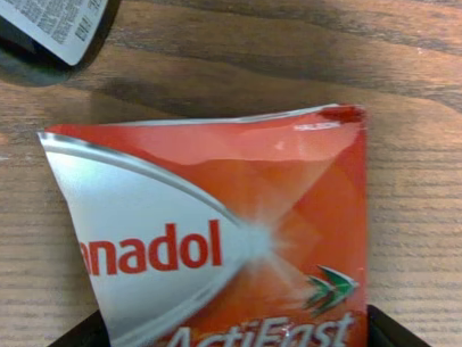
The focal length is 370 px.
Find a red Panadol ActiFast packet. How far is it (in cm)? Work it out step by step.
Pixel: (227, 240)
Edges: (83, 256), (366, 251)
Apparent span = √((366 − 83)² + (256 − 251)²) = 283 px
True span ≈ 5.9 cm
Depth = focal length × true span ÷ apparent span = 370 × 5.9 ÷ 283 = 7.7 cm
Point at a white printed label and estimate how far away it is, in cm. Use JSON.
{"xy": [34, 18], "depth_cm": 7.1}
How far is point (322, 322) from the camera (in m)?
0.076
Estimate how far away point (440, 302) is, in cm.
11.8
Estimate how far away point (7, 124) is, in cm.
10.7
